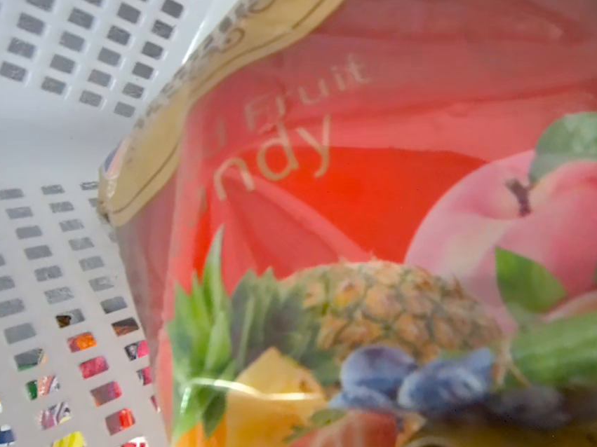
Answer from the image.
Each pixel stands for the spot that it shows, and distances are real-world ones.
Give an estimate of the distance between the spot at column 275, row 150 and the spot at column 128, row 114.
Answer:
about 17.6 centimetres
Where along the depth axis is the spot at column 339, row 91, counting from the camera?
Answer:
about 10.3 centimetres
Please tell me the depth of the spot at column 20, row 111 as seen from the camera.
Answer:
about 24.7 centimetres
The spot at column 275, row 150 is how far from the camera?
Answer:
about 10.9 centimetres
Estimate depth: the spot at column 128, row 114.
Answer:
about 26.4 centimetres
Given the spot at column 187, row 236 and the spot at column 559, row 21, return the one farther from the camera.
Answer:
the spot at column 187, row 236
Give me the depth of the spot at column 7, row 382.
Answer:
about 17.7 centimetres
